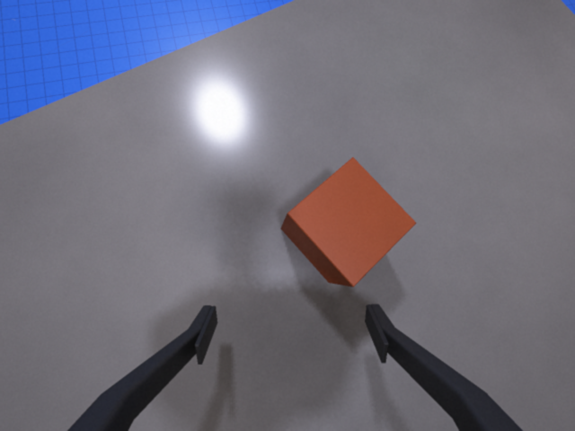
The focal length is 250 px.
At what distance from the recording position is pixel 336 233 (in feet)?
0.412

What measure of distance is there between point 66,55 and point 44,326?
0.185 metres

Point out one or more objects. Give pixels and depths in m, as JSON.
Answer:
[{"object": "cube", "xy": [347, 224], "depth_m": 0.127}]

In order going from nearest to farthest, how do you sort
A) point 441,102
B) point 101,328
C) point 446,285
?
point 101,328 < point 446,285 < point 441,102

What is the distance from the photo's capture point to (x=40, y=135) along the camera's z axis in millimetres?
170

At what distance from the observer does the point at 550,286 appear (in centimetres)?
18.1

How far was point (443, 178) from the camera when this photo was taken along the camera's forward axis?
0.192 metres

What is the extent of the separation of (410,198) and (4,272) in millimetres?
262

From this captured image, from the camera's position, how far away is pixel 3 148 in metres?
0.165

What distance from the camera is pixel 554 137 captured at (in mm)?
209

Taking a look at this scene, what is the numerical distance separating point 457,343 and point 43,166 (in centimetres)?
29.3

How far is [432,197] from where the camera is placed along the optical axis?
187mm

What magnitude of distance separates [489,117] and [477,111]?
1.0 centimetres

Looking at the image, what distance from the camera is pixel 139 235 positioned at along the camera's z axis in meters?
0.162

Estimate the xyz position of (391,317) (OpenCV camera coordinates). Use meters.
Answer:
(0.068, 0.066, 0.166)

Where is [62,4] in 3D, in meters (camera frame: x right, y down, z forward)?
(-0.171, -0.161, 0.194)

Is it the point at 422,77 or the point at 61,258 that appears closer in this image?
the point at 61,258

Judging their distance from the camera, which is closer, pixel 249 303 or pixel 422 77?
pixel 249 303
